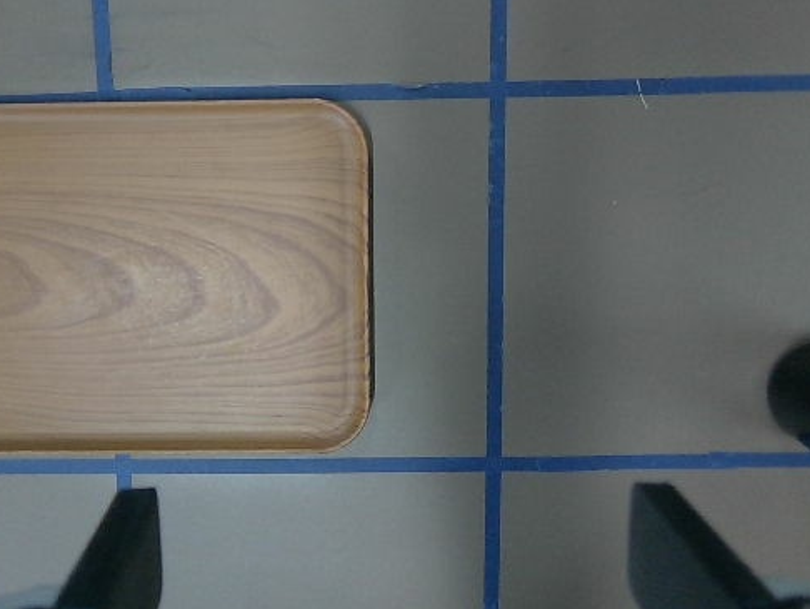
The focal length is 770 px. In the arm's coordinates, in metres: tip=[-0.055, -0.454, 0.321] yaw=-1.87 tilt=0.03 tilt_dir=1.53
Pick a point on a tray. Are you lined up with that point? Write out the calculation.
Tray: pixel (115, 276)
Spot straight below the gripper: (362, 260)
Gap right in the picture: about -0.159 m
Gap up in the picture: about -0.010 m
Picture right, in the arm's axes = (cos(yaw), sin(yaw)) = (cos(-1.87), sin(-1.87)) = (-0.295, -0.956)
Picture up, in the arm's axes = (-sin(yaw), cos(yaw)) = (0.956, -0.295)
Move = gap right * picture right + gap up * picture up = -0.159 * (-0.295, -0.956) + (-0.010) * (0.956, -0.295) = (0.037, 0.155) m
New position = tip + move = (-0.055, -0.454) + (0.037, 0.155) = (-0.018, -0.299) m
Distance to move = sqrt(0.037^2 + 0.155^2) = 0.159 m
Lined up (within 0.02 m)? 0.159 >= 0.02, so no
